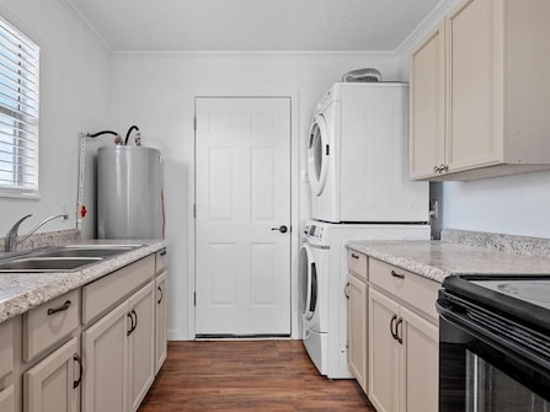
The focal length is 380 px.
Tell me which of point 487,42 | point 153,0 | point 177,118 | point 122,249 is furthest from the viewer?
point 177,118

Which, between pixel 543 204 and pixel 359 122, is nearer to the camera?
pixel 543 204

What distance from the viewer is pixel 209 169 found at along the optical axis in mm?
3187

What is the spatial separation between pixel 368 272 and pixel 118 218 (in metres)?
1.75

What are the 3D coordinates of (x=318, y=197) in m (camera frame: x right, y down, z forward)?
(0.31, -0.06, 2.82)

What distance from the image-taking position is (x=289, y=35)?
2883 mm

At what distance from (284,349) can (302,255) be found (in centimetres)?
77

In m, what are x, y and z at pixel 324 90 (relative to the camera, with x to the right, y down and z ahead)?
(0.41, -0.99, 3.27)

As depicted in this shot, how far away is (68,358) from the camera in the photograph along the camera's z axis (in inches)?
44.9

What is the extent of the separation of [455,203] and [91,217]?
2.54 metres

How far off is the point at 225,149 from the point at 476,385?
8.34ft

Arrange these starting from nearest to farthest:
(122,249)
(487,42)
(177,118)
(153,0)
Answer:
(487,42) < (122,249) < (153,0) < (177,118)

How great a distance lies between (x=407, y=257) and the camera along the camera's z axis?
5.47 feet

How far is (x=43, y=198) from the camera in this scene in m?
2.07

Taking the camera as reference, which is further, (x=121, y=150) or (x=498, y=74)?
(x=121, y=150)

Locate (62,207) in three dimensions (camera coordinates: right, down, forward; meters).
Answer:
(-1.36, 0.01, 2.29)

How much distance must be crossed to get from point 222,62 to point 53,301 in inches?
104

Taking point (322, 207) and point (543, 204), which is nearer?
point (543, 204)

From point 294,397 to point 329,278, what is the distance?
2.45ft

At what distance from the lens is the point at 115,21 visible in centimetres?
260

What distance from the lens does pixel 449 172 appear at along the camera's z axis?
73.9 inches

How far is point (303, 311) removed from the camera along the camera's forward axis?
2.89 m

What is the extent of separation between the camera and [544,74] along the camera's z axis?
4.88 feet
